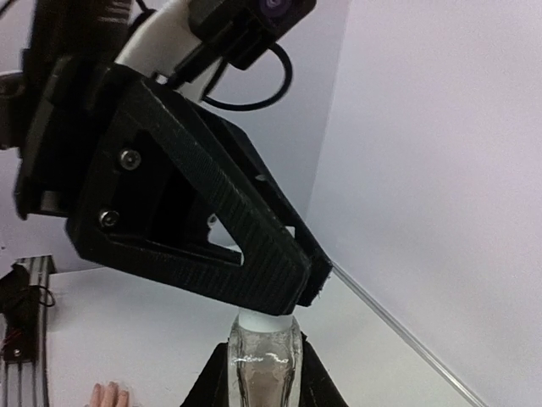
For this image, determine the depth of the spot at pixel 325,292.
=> 69.0 centimeters from the camera.
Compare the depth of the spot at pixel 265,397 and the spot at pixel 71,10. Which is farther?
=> Probably the spot at pixel 71,10.
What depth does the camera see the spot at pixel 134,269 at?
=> Maybe 8.6 centimeters.
